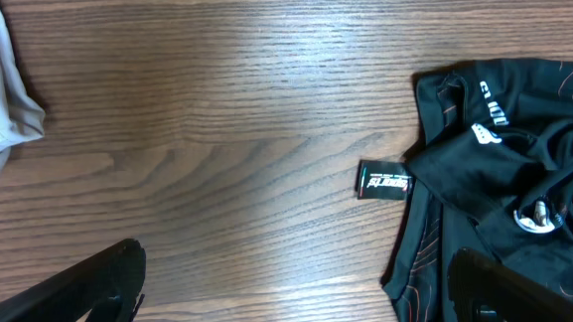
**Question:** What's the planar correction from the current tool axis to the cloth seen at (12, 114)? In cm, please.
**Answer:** 15.4 centimetres to the left, then 1.1 centimetres up.

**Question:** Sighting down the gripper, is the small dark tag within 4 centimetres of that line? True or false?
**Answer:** False.

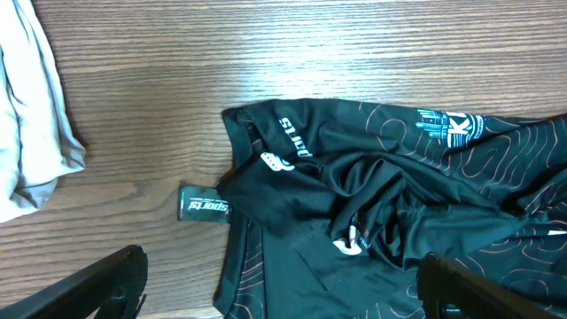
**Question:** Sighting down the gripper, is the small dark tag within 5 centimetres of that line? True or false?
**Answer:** False.

